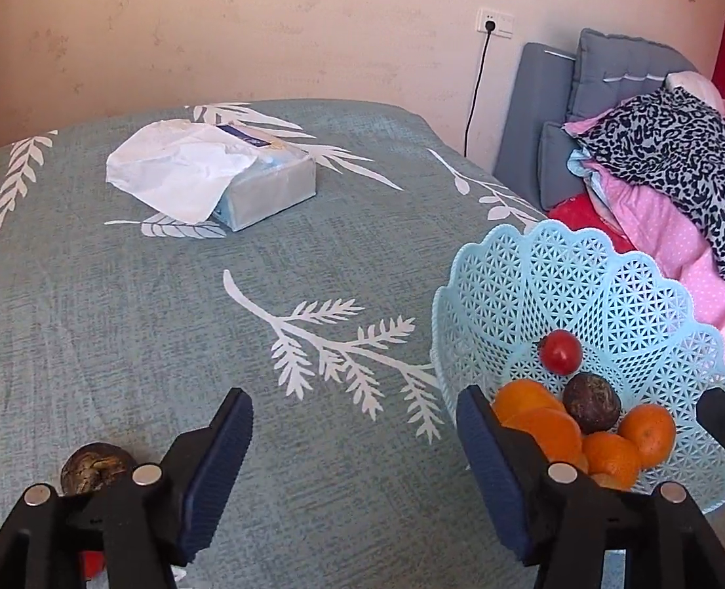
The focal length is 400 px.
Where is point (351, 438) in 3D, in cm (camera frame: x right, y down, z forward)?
(-0.6, 7.2, 19.4)

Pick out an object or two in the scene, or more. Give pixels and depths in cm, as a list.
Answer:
- grey-green leaf-print tablecloth (109, 329): 21.3 cm

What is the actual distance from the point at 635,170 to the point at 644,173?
0.04 metres

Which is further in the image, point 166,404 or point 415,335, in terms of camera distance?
point 415,335

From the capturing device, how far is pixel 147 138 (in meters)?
0.27

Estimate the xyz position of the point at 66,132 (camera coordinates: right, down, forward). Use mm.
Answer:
(-346, -190, 351)

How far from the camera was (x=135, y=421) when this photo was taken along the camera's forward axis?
0.18 metres

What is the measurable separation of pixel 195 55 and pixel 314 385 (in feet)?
3.13

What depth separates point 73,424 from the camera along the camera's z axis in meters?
0.17

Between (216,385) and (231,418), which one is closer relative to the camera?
(231,418)

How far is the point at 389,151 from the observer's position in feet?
1.45

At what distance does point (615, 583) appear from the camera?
13.6 centimetres

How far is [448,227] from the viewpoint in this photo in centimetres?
34.4

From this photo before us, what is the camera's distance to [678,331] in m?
0.22

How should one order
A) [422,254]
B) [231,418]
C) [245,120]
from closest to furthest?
1. [231,418]
2. [422,254]
3. [245,120]

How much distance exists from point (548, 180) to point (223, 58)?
1.15 metres

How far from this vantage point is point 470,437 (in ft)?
0.34

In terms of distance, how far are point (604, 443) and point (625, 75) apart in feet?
5.37
